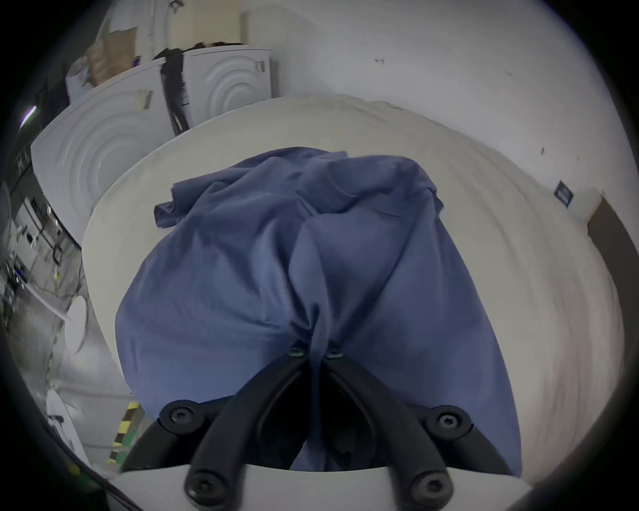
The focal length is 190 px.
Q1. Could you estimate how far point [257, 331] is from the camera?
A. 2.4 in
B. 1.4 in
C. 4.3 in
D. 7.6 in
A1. C

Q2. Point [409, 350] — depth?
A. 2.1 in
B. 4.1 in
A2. B

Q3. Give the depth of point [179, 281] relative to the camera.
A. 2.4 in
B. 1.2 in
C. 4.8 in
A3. C

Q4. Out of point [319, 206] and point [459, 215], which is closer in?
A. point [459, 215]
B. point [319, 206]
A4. B

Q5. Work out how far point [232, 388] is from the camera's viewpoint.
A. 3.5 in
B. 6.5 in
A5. A

